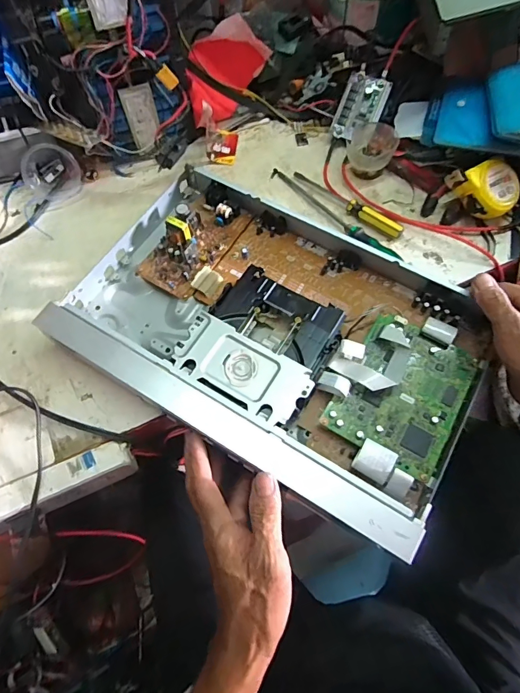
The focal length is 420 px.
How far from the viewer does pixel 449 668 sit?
16.69 inches

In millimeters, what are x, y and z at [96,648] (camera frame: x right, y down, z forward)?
(-267, 494, 690)

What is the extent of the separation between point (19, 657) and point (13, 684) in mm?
33

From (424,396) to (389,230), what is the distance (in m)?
0.221

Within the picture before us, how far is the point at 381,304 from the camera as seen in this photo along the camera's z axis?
0.460 metres

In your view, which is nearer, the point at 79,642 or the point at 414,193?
the point at 414,193

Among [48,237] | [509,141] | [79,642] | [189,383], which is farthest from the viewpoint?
[79,642]

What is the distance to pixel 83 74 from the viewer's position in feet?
1.580

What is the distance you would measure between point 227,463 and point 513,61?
59.7cm

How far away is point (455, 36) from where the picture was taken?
541mm

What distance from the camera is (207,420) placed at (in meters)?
0.391

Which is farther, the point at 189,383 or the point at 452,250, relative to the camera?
the point at 452,250

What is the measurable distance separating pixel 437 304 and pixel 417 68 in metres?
0.353

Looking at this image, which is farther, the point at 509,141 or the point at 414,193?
the point at 414,193

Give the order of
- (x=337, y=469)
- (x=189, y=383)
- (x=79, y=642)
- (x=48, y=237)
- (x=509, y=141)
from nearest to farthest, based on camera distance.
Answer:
(x=337, y=469)
(x=189, y=383)
(x=509, y=141)
(x=48, y=237)
(x=79, y=642)

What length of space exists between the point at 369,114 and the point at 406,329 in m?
0.334

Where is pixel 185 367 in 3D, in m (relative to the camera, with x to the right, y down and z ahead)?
(-0.074, 0.021, 0.416)

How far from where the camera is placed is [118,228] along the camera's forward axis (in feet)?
1.822

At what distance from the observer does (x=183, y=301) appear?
1.596ft

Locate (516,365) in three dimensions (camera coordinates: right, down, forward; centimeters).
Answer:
(23.3, 1.8, 38.4)

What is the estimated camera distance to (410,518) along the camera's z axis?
0.349 meters

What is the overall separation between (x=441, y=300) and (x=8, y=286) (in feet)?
1.668

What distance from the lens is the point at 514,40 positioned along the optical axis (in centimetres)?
52.1
